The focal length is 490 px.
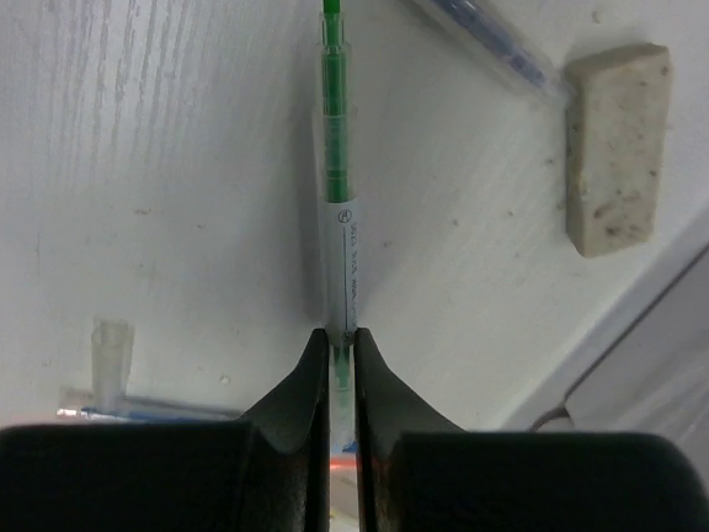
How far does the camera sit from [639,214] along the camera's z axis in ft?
0.433

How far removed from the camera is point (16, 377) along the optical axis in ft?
0.509

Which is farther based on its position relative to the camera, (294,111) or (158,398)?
(158,398)

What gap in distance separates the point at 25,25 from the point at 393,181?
0.089 metres

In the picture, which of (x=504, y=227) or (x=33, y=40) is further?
(x=504, y=227)

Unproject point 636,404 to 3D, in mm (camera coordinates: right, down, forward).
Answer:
(95, 47, 162)

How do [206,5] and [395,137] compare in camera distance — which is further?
[395,137]

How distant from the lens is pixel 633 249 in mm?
154

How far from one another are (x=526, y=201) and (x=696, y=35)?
0.179 feet

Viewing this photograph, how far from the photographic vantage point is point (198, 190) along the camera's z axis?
12.5 centimetres

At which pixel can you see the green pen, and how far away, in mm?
(337, 152), 115 mm

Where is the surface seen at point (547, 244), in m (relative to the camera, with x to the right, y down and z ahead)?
(0.059, -0.007, 0.149)

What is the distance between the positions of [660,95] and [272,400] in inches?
4.34

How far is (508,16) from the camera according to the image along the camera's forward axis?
109mm

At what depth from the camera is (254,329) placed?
0.508ft

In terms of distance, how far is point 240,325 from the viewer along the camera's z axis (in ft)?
0.504

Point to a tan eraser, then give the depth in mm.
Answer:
[614,147], 119 mm

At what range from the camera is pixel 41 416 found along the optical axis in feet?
0.548
